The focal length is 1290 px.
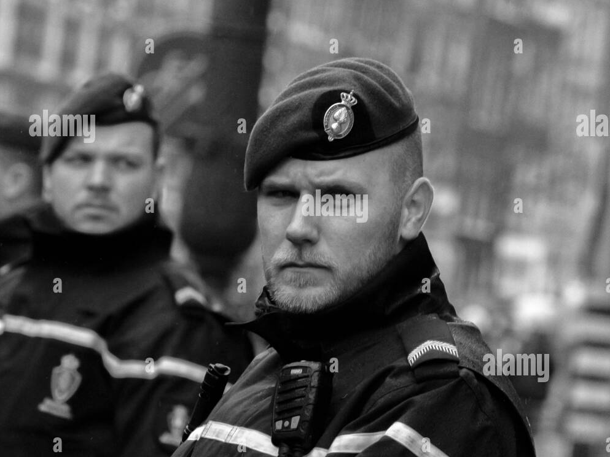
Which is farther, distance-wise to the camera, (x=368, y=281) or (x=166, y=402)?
(x=166, y=402)

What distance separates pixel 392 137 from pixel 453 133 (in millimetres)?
33603

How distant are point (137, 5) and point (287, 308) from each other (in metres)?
35.8

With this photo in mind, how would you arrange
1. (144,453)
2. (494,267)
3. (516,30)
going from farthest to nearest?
1. (494,267)
2. (516,30)
3. (144,453)

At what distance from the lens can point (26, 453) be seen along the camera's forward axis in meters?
3.80

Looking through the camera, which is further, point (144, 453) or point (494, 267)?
point (494, 267)

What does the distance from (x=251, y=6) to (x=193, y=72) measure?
0.34m

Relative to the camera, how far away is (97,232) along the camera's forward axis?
410 cm

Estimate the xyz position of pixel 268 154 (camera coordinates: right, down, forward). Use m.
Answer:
(-0.07, -0.14, 2.51)

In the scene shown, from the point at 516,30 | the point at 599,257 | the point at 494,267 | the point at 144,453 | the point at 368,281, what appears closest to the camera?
the point at 368,281

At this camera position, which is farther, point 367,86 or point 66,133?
point 66,133

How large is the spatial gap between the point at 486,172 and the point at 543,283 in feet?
12.3

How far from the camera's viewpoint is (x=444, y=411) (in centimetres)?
222

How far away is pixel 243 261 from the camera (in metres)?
5.06

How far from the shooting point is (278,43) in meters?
6.06

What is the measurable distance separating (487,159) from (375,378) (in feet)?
112

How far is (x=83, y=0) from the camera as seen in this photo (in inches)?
1542

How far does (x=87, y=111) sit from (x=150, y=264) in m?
0.58

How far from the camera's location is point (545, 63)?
95.8 ft

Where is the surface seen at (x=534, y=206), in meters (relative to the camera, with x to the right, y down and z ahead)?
(6.21, -0.60, 34.65)

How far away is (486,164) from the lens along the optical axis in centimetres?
3603

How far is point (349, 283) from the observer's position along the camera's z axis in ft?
8.06

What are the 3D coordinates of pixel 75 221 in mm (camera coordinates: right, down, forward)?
(-733, -22, 4124)
